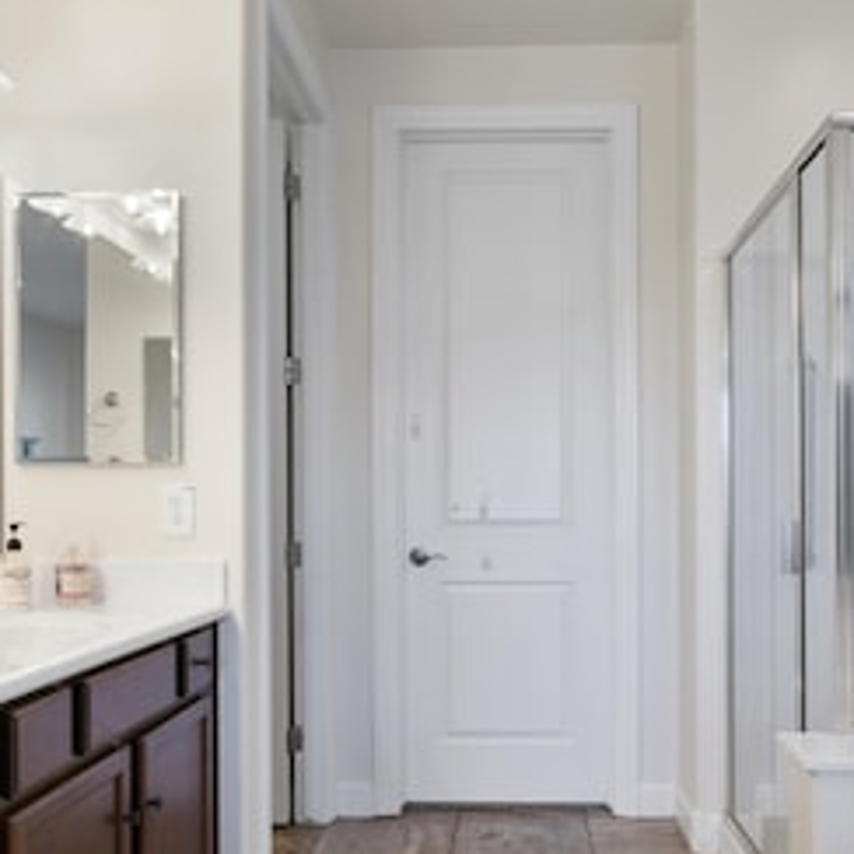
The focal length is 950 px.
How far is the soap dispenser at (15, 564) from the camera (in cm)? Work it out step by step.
Edges: (16, 521), (15, 608)
Physical span: about 19.2 cm
Span in pixels = sqrt((16 - 15)^2 + (608 - 521)^2) = 87 px
Depth = focal length * physical span / span in pixels = 950 * 19.2 / 87 = 209.7 cm
